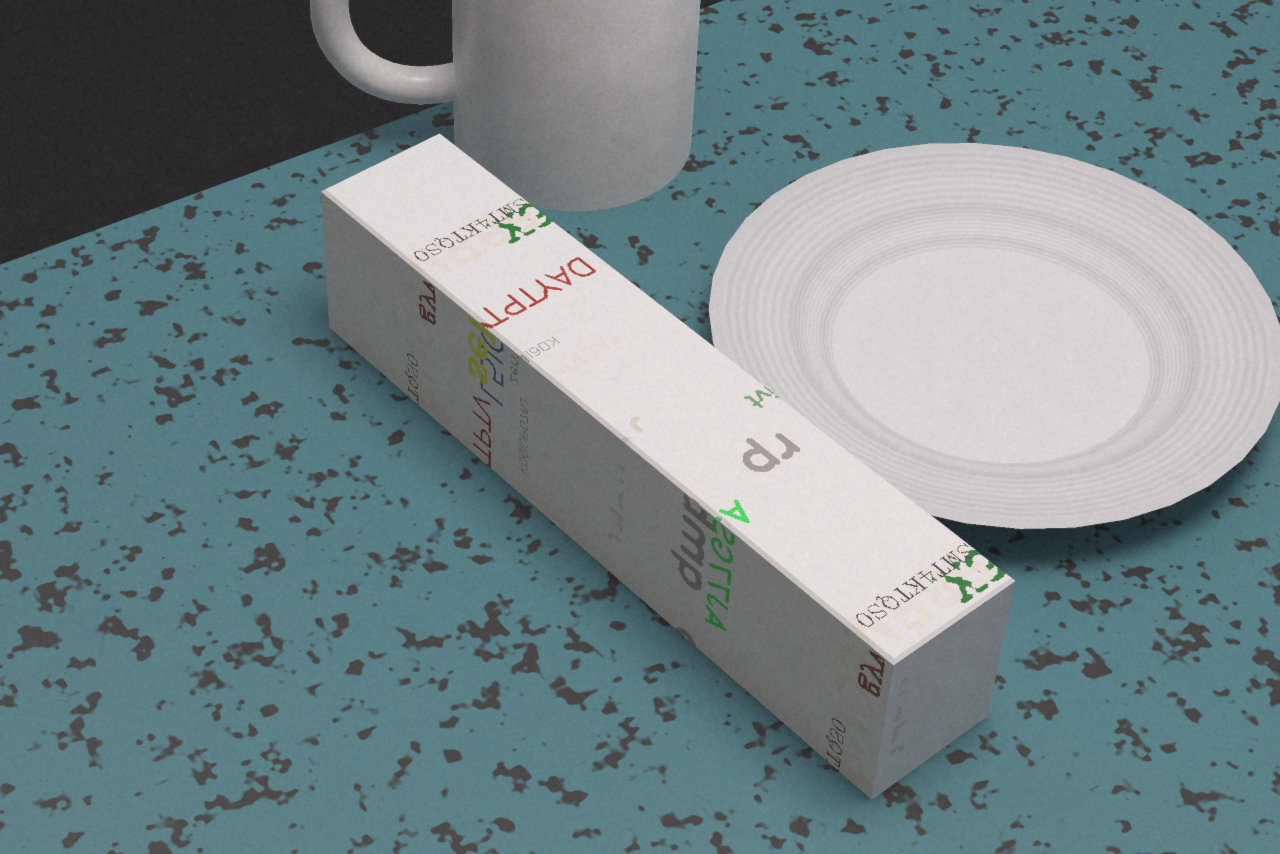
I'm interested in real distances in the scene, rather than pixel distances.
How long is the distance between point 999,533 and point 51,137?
1356 mm

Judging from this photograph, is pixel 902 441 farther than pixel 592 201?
No

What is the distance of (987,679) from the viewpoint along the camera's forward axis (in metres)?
0.56

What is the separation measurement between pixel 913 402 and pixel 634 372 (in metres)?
0.09

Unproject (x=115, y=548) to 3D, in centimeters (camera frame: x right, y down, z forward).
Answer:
(-12.0, 2.8, 59.6)

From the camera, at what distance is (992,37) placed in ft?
2.47

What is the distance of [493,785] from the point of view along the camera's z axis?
1.808 feet

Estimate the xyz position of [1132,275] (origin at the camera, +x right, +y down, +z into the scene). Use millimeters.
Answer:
(126, -39, 666)

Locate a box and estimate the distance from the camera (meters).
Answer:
(668, 463), 0.558 meters

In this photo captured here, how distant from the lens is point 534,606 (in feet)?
1.93

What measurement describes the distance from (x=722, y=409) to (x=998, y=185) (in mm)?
150

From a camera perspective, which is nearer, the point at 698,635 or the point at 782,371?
the point at 698,635

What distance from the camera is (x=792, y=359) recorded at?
635 millimetres

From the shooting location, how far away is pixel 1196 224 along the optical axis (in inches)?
26.46

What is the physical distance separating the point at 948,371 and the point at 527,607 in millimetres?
128

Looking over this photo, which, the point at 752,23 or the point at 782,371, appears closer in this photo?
the point at 782,371

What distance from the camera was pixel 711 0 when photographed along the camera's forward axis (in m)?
2.00

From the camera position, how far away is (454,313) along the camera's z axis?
59.7 cm
